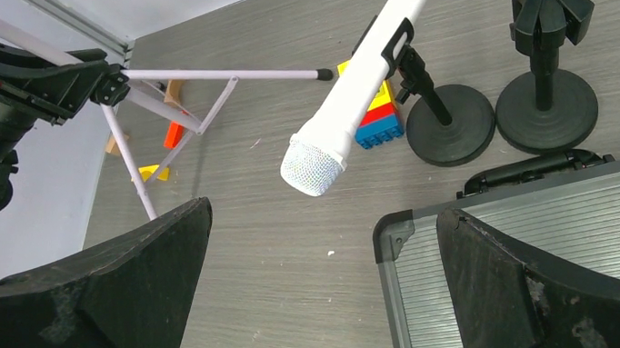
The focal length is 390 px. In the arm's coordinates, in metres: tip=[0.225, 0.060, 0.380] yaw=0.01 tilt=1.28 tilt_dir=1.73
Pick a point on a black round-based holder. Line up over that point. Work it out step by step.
Black round-based holder: at (547, 101)
Spot straight below the gripper: (476, 276)
Gap right in the picture ≈ 0.106 m
Gap up in the picture ≈ 0.181 m
Picture right, in the arm's axes = (cos(yaw), sin(yaw)) = (cos(0.01), sin(0.01)) = (1.000, 0.010)
Picture up, in the arm's axes = (-sin(yaw), cos(yaw)) = (-0.010, 1.000)
Move = gap right × picture right + gap up × picture up = 0.106 × (1.000, 0.010) + 0.181 × (-0.010, 1.000) = (0.104, 0.182) m
New position = tip + move = (0.225, 0.060) + (0.104, 0.182) = (0.329, 0.242) m
Distance to move = √(0.104² + 0.182²) = 0.210 m
Already lined up (within 0.02 m)? 0.210 ≥ 0.02, so no
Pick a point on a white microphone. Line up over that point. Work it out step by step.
White microphone: at (320, 143)
Spot straight below the gripper: (476, 276)
Gap right in the picture ≈ -0.064 m
Gap up in the picture ≈ 0.082 m
Picture right, in the arm's axes = (cos(yaw), sin(yaw)) = (cos(0.01), sin(0.01)) = (1.000, 0.010)
Picture up, in the arm's axes = (-sin(yaw), cos(yaw)) = (-0.010, 1.000)
Move = gap right × picture right + gap up × picture up = -0.064 × (1.000, 0.010) + 0.082 × (-0.010, 1.000) = (-0.065, 0.081) m
New position = tip + move = (0.225, 0.060) + (-0.065, 0.081) = (0.160, 0.141) m
Distance to move = √((-0.065)² + 0.081²) = 0.104 m
Already lined up (within 0.02 m)? 0.104 ≥ 0.02, so no
